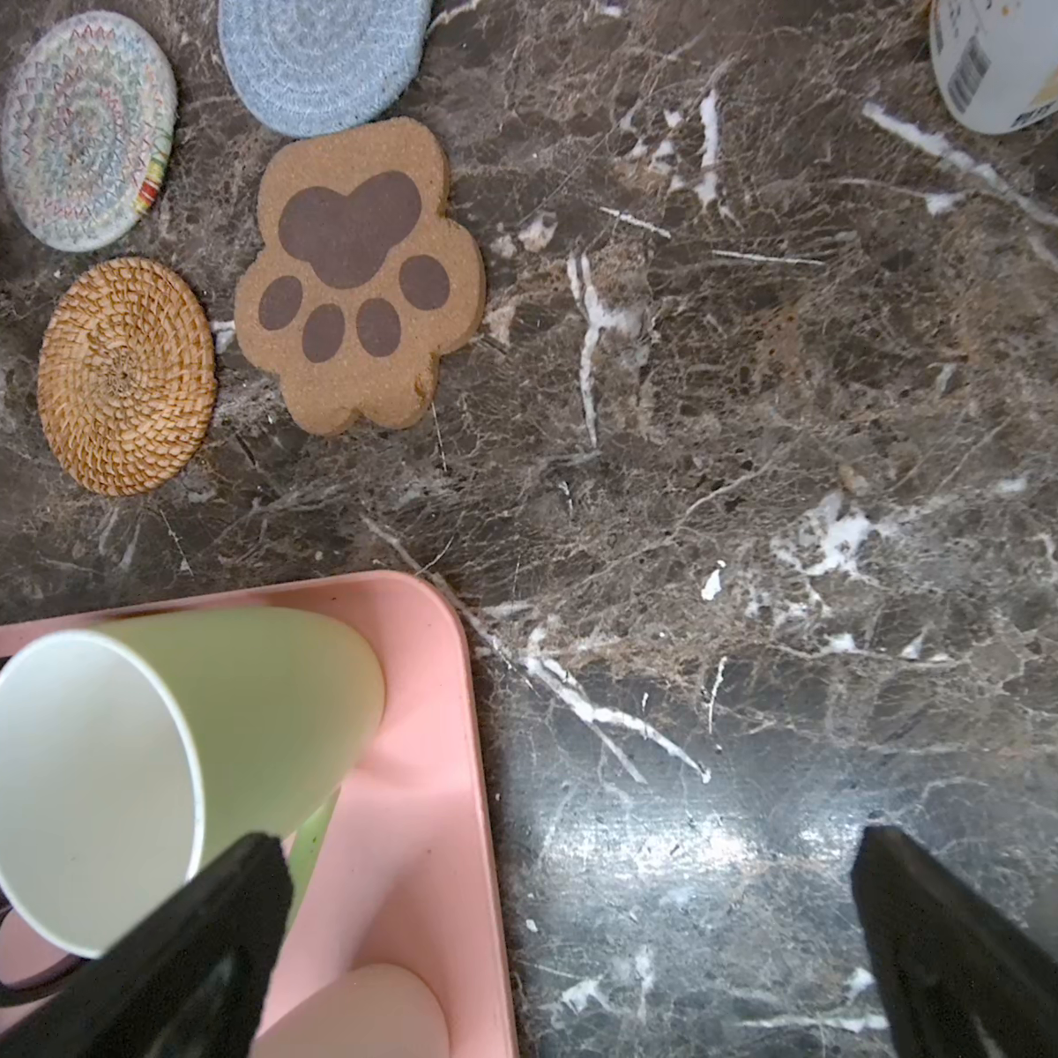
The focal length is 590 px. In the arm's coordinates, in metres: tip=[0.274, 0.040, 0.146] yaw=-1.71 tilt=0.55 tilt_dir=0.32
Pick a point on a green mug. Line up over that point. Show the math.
Green mug: pixel (110, 806)
Where the gripper would land: (659, 671)
Error right in the picture ≈ -0.166 m
Error up in the picture ≈ -0.032 m
Picture right, in the arm's axes = (cos(yaw), sin(yaw)) = (cos(-1.71), sin(-1.71)) = (-0.139, -0.990)
Picture up, in the arm's axes = (-sin(yaw), cos(yaw)) = (0.990, -0.139)
Move = error right · picture right + error up · picture up = -0.166 · (-0.139, -0.990) + (-0.032) · (0.990, -0.139) = (-0.009, 0.169) m
Goal = tip + move = (0.274, 0.040) + (-0.009, 0.169) = (0.265, 0.209) m
Distance to move = √((-0.009)² + 0.169²) = 0.169 m
Lined up before the move (within 0.02 m)? 0.169 ≥ 0.02, so no
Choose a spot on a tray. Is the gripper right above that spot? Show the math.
Tray: pixel (398, 905)
Where the gripper would land: (659, 671)
Error right in the picture ≈ -0.109 m
Error up in the picture ≈ -0.098 m
Picture right, in the arm's axes = (cos(yaw), sin(yaw)) = (cos(-1.71), sin(-1.71)) = (-0.139, -0.990)
Picture up, in the arm's axes = (-sin(yaw), cos(yaw)) = (0.990, -0.139)
Move = error right · picture right + error up · picture up = -0.109 · (-0.139, -0.990) + (-0.098) · (0.990, -0.139) = (-0.082, 0.122) m
Goal = tip + move = (0.274, 0.040) + (-0.082, 0.122) = (0.192, 0.162) m
Distance to move = √((-0.082)² + 0.122²) = 0.147 m
Lined up (within 0.02 m)? 0.147 ≥ 0.02, so no
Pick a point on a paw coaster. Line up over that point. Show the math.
Paw coaster: pixel (363, 284)
Where the gripper would land: (659, 671)
Error right in the picture ≈ -0.123 m
Error up in the picture ≈ 0.147 m
Picture right, in the arm's axes = (cos(yaw), sin(yaw)) = (cos(-1.71), sin(-1.71)) = (-0.139, -0.990)
Picture up, in the arm's axes = (-sin(yaw), cos(yaw)) = (0.990, -0.139)
Move = error right · picture right + error up · picture up = -0.123 · (-0.139, -0.990) + 0.147 · (0.990, -0.139) = (0.163, 0.101) m
Goal = tip + move = (0.274, 0.040) + (0.163, 0.101) = (0.437, 0.141) m
Distance to move = √(0.163² + 0.101²) = 0.192 m
Lined up before the move (within 0.02 m)? 0.192 ≥ 0.02, so no
